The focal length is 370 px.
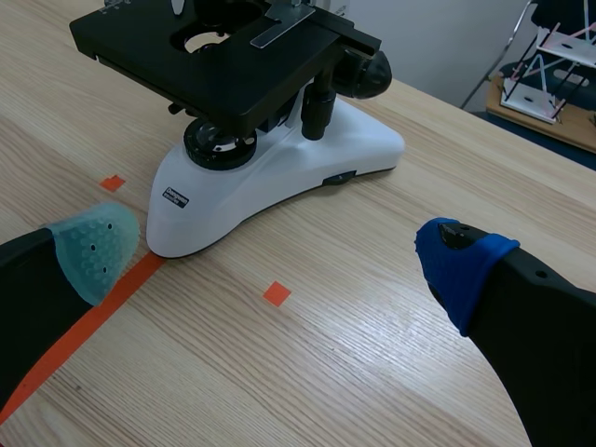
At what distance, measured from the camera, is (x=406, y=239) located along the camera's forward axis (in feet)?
1.29

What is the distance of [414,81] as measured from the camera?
56.05 inches

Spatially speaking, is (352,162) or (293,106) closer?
(293,106)

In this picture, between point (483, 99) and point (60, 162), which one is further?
point (483, 99)

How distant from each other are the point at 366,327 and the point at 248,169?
0.18m

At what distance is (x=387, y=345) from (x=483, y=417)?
9.6 cm

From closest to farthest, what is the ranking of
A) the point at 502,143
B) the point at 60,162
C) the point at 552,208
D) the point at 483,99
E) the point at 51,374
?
1. the point at 51,374
2. the point at 60,162
3. the point at 552,208
4. the point at 502,143
5. the point at 483,99

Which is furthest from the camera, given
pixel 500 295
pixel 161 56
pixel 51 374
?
pixel 51 374

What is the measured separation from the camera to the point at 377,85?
333mm

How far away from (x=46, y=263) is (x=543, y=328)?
0.356ft

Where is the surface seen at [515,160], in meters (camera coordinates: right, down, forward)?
(0.287, -0.083, 0.490)

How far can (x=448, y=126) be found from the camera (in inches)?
20.25

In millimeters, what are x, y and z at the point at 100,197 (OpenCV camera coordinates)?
(-211, -25, 375)

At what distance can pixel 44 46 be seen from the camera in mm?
501

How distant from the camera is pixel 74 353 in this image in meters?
0.29

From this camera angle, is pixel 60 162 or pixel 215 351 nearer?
pixel 215 351

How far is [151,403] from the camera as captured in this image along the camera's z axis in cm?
27.8

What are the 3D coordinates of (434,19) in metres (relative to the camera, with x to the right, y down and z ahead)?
(0.445, -0.692, 1.230)

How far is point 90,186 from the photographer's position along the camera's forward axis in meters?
0.38

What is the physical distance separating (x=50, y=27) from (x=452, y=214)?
61.8cm

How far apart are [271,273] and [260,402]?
4.50 inches

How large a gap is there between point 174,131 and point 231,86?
0.26 m

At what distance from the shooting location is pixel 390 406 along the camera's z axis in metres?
0.30
